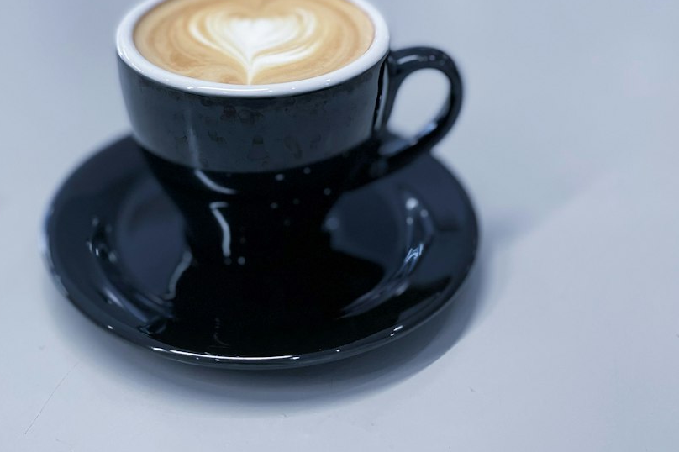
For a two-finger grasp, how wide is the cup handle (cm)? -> 2.8 cm.
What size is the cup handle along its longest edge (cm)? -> 4.9 cm.
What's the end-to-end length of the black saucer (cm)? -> 14.9 cm.
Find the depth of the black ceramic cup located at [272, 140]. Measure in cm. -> 50.6 cm.
